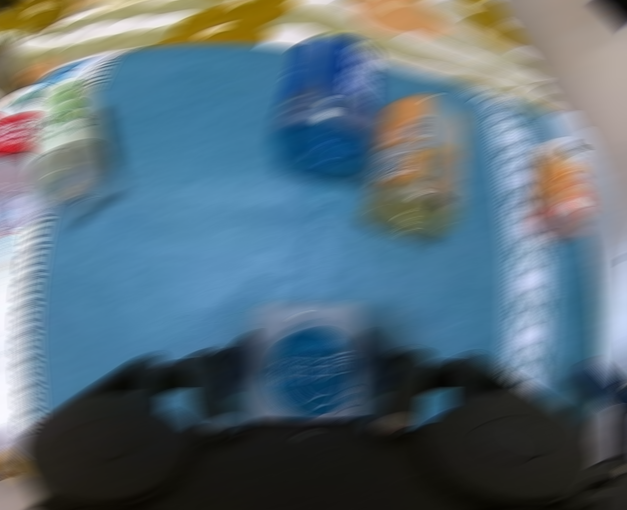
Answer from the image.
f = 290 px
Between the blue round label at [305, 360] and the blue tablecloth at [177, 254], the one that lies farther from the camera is the blue tablecloth.
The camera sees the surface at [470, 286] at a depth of 0.195 m.
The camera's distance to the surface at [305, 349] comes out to 0.120 m.
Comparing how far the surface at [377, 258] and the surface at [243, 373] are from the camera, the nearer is the surface at [243, 373].
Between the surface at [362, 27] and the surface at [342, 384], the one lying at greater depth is the surface at [362, 27].
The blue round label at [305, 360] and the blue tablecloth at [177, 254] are 0.116 m apart.
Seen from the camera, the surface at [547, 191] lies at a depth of 0.181 m.
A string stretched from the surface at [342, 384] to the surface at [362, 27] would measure 0.597 m.
